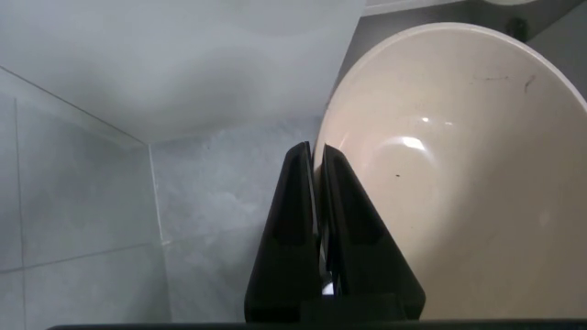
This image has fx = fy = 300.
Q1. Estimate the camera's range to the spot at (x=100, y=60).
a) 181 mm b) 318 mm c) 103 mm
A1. b) 318 mm

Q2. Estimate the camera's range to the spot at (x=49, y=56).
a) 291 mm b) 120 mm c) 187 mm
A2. a) 291 mm

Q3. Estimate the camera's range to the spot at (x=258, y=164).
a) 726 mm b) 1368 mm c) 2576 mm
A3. a) 726 mm

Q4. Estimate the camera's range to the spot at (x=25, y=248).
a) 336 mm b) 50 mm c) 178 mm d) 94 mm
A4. a) 336 mm

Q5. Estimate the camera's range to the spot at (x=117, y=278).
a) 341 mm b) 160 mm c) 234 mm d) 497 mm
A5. d) 497 mm

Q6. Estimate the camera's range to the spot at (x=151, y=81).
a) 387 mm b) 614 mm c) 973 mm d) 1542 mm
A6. a) 387 mm

